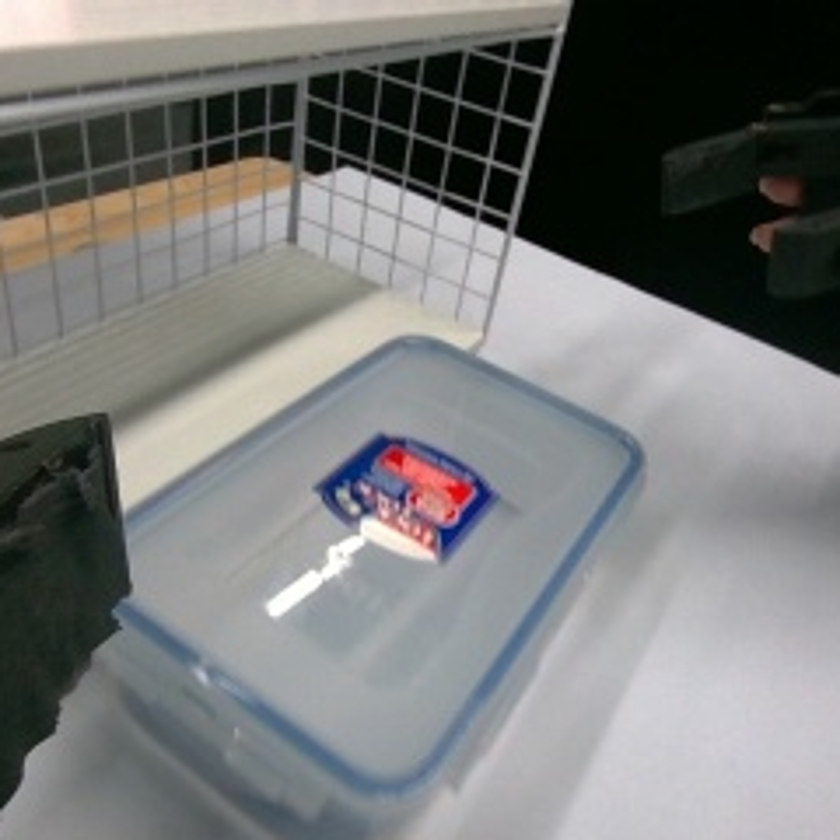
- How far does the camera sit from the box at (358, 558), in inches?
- Roughly 9.2 inches from the viewpoint.
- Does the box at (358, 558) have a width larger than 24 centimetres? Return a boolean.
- False
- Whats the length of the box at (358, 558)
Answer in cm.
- It's about 19.2 centimetres long.
